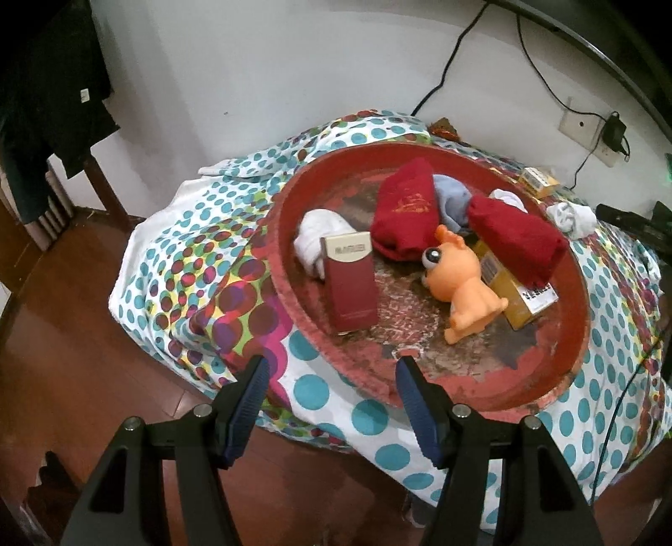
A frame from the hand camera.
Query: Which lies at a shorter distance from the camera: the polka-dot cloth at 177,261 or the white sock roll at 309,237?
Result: The closer one is the white sock roll.
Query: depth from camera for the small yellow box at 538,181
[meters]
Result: 0.291 meters, roughly.
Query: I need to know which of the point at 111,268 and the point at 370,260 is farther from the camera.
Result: The point at 111,268 is the farther one.
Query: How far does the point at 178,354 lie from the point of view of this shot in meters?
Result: Its depth is about 0.319 meters.
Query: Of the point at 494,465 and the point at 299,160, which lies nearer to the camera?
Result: The point at 494,465 is closer.
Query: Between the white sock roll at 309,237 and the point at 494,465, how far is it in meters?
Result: It comes to 0.226 meters.
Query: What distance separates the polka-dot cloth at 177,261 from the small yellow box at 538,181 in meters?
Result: approx 0.594 meters
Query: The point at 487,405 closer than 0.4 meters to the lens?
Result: yes
